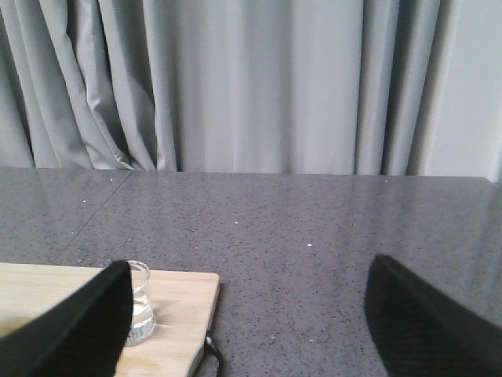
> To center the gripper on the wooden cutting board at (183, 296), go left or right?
left
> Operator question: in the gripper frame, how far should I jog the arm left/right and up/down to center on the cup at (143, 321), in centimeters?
left 9.8 and down 17.4
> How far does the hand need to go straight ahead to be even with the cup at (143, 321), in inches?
7.4
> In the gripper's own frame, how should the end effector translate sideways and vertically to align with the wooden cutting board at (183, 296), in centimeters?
left 7.1 and down 18.7
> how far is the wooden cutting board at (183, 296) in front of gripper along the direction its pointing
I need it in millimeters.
242
